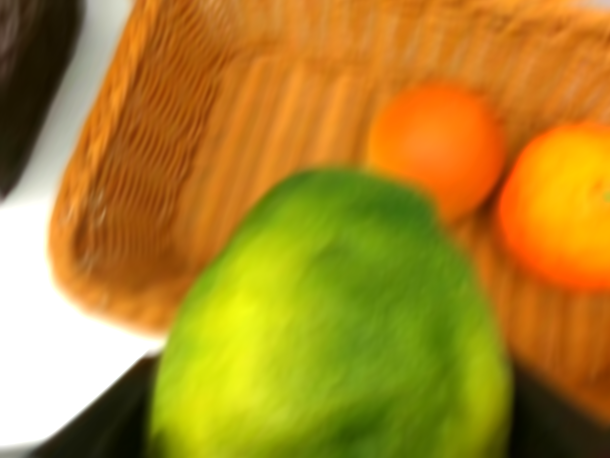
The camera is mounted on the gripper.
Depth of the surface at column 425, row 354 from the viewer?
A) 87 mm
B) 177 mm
A
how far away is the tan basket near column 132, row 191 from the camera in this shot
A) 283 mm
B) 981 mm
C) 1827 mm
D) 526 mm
A
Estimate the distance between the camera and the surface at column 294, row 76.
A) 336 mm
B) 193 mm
A
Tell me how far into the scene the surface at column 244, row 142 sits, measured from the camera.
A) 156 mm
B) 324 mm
B
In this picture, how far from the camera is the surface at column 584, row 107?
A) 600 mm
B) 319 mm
B
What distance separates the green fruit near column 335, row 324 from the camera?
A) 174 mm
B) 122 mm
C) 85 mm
C
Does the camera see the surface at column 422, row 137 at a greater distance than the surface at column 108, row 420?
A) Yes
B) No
A
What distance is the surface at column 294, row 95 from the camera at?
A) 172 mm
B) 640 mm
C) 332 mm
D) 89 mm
C
